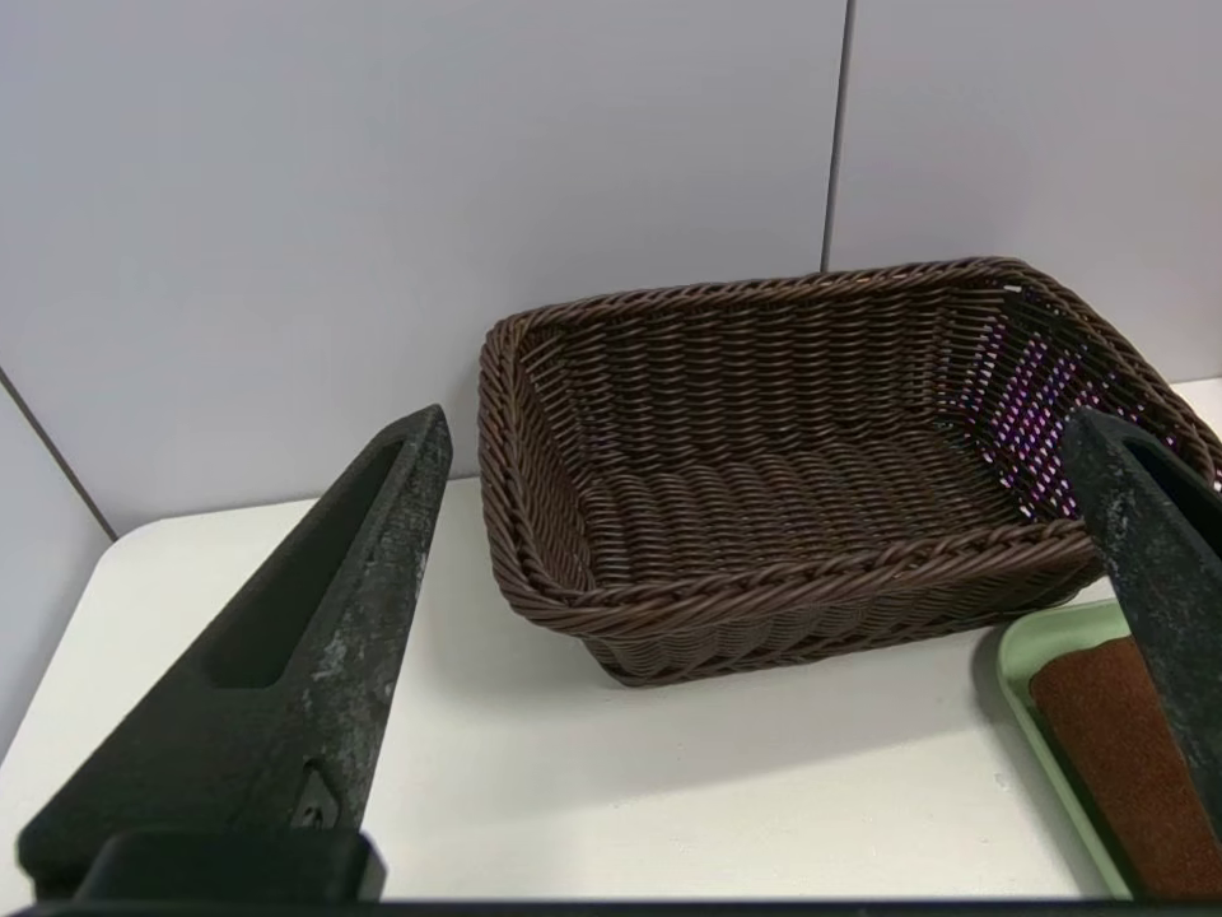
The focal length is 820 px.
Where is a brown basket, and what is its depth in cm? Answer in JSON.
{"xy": [816, 471], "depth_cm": 46.0}
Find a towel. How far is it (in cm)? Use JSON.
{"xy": [1128, 763], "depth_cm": 29.3}
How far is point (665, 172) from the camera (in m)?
0.385
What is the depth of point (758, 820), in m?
0.324
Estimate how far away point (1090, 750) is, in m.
0.308
